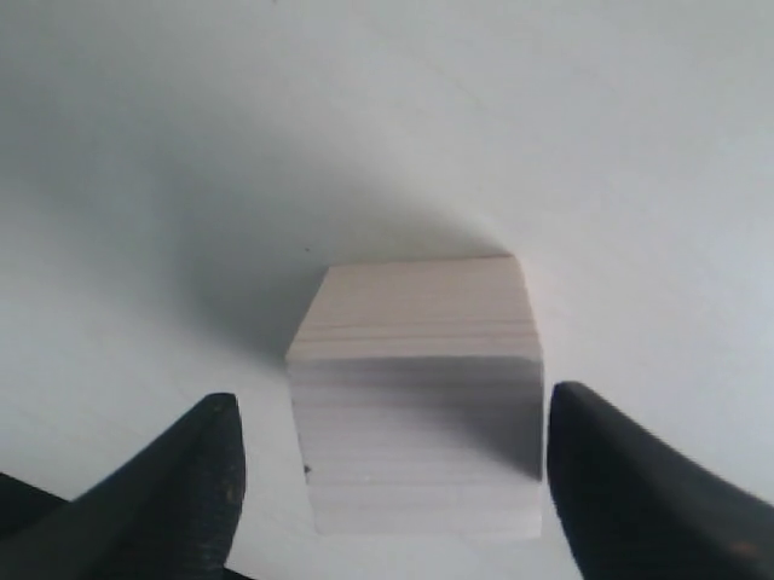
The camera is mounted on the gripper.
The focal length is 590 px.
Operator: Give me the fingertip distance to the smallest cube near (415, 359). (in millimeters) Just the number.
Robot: 22
